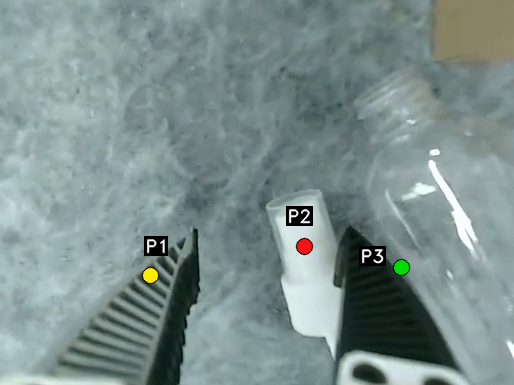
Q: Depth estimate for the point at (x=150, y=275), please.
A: Close to 10.8 cm.
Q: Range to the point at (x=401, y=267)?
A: Roughly 14.0 cm.
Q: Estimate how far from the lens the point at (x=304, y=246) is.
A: Approximately 12.7 cm.
